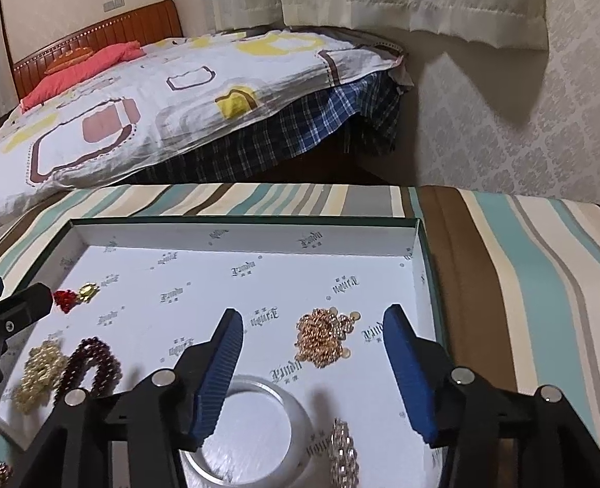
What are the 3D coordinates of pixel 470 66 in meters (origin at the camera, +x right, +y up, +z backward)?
(0.393, 0.411, -0.576)

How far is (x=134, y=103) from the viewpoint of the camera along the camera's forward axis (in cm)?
58.8

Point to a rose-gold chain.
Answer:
(321, 335)

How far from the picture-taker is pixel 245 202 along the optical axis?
33.4 cm

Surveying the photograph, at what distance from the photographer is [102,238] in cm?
27.6

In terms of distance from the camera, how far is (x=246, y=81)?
61.4 centimetres

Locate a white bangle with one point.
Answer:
[248, 436]

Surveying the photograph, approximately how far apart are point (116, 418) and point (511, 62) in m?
0.778

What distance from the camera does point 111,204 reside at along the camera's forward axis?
0.371m

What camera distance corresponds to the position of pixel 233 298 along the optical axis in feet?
0.724

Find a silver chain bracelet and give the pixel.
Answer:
(344, 457)

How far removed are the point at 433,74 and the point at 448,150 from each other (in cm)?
21.4

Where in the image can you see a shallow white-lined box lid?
(243, 234)

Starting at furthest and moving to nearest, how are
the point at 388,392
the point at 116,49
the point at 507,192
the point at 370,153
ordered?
1. the point at 116,49
2. the point at 370,153
3. the point at 507,192
4. the point at 388,392

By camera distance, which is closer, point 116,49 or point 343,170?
point 343,170

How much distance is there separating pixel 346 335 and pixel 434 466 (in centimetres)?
9.7

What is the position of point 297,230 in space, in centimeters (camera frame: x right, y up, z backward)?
(-0.2, 1.0, -23.2)

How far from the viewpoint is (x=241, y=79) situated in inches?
24.38

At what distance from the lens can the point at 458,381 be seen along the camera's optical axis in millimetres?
71

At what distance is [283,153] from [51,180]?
1.656ft

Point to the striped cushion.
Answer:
(554,296)

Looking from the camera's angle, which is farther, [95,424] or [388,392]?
[388,392]
